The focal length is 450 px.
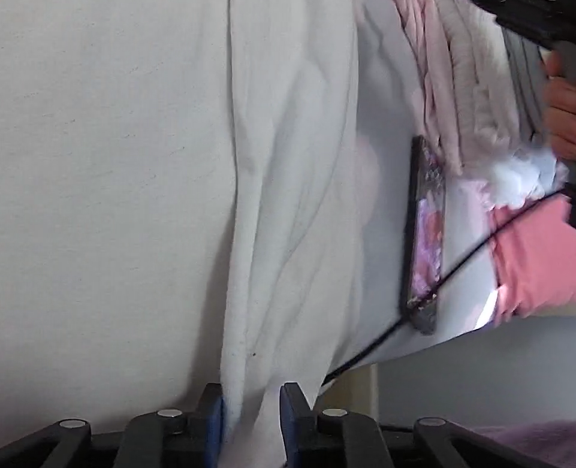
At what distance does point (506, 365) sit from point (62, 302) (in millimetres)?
1214

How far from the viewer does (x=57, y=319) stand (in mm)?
112

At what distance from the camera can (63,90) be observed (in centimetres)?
11.7

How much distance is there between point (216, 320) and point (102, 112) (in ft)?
0.266

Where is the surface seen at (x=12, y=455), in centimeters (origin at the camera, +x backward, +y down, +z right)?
(-6.7, 4.1, -5.3)

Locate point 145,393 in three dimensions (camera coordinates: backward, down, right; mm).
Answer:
(-129, 49, -44)

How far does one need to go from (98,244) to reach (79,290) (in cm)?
1.6

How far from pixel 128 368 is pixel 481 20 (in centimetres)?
43.6

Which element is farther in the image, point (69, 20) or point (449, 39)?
point (449, 39)

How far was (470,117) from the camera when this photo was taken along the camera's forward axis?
396 mm

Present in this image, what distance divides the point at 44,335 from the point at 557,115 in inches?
10.74

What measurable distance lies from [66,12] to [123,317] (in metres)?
0.098

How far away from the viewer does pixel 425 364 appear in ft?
4.027

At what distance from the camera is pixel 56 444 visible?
2.99 inches

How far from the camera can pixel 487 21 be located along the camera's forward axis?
1.257 ft

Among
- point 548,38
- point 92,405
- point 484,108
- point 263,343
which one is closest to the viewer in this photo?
point 92,405

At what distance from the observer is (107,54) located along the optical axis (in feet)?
0.424

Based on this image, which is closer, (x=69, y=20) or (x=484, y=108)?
(x=69, y=20)

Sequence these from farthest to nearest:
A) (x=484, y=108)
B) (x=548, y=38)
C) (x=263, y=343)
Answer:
(x=484, y=108) → (x=548, y=38) → (x=263, y=343)

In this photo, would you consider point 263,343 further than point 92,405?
Yes

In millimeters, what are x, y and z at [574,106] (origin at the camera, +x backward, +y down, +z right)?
(-211, -77, 163)

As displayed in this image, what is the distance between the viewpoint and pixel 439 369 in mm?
1191

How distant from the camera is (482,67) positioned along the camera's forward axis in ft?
1.270
